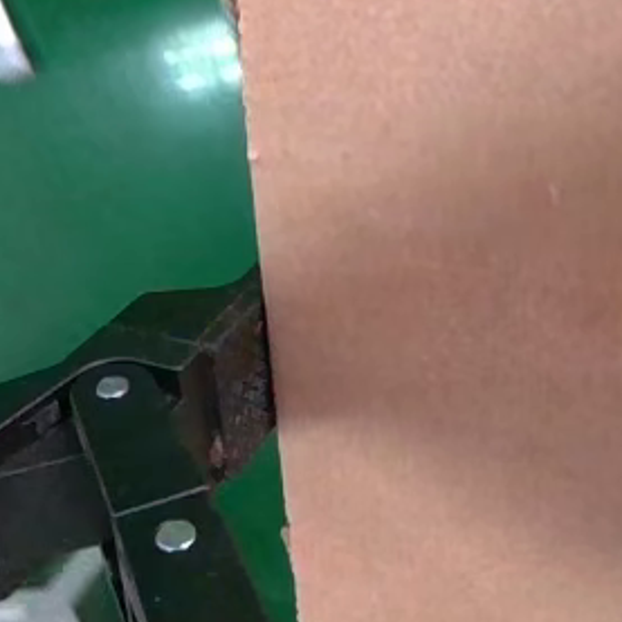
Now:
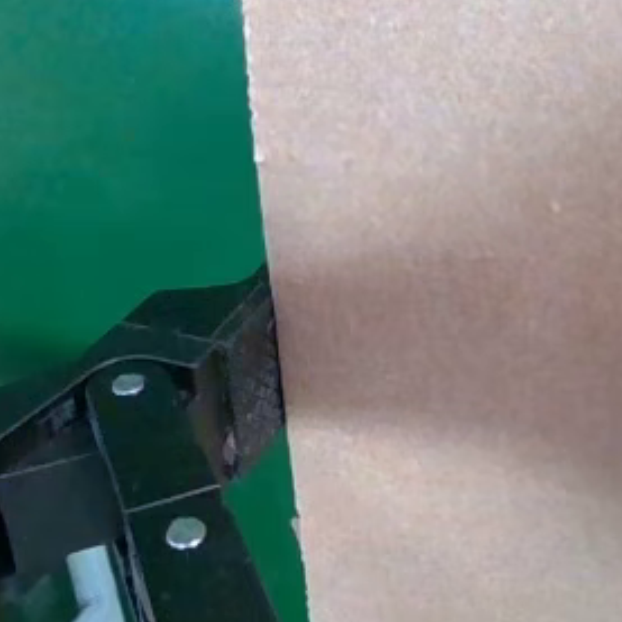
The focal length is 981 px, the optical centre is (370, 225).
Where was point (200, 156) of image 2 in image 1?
[205, 255]
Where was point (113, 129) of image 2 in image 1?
[127, 252]
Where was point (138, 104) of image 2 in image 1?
[143, 225]
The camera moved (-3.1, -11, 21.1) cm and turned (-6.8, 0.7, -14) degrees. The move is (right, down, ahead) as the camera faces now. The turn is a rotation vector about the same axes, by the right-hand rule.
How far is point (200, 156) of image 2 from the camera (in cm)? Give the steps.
In image 1: (205, 255)
Lens distortion: small
With the camera's turn undone = (205, 255) rotated by (6.8, -0.7, 14) degrees = (204, 97)
Disparity in y = 97 - 156 = -59 px
Pixels from centre = 97 - 225 = -128 px
Depth = (focal length * move down - pixels from centre * move ahead) / disparity = (981 * (-11) - (-128) * 21.1) / (-59) = (-10791 - (-2700.8)) / (-59) = -8090.2 / (-59) = 137.1 cm
